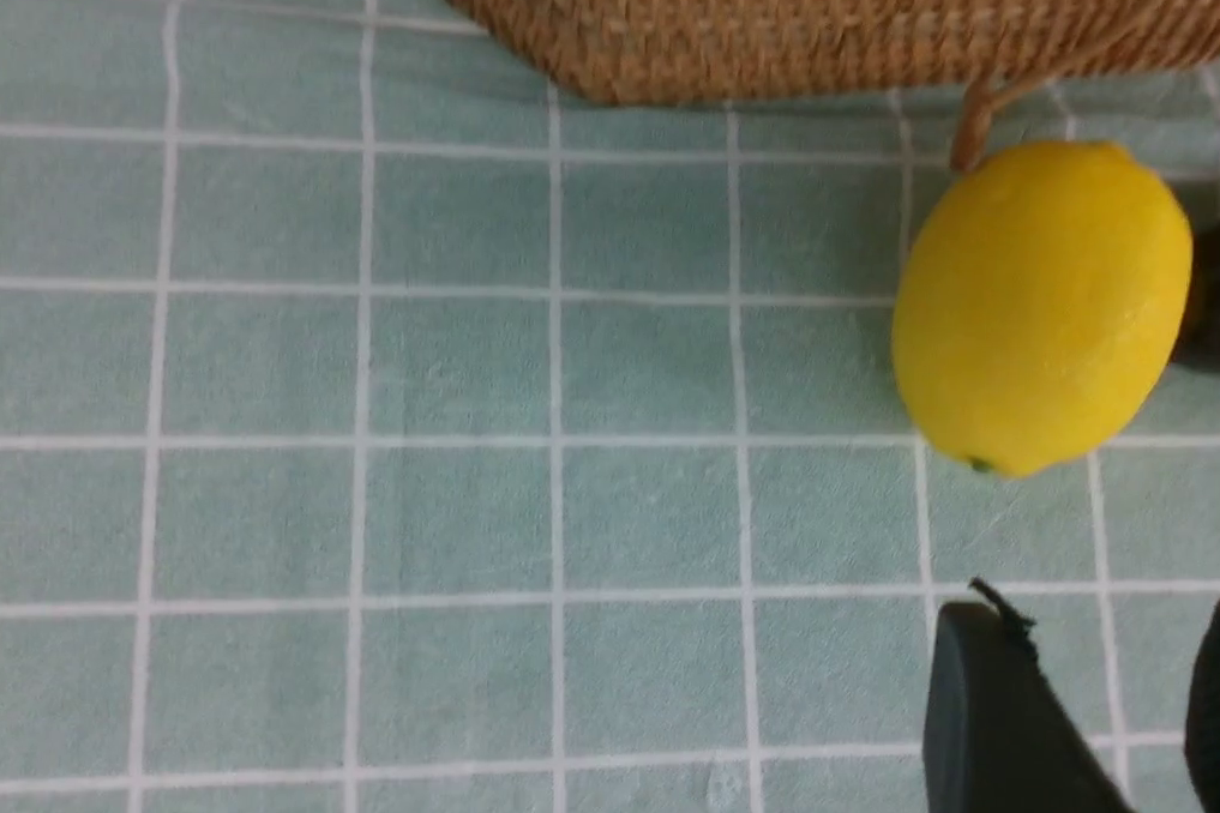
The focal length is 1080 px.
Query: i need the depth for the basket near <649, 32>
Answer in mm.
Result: 257 mm
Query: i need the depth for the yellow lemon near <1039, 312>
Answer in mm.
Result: 235 mm
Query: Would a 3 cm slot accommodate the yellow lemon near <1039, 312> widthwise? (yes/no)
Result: No
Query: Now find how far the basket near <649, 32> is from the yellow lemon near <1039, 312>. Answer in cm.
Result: 11.1 cm
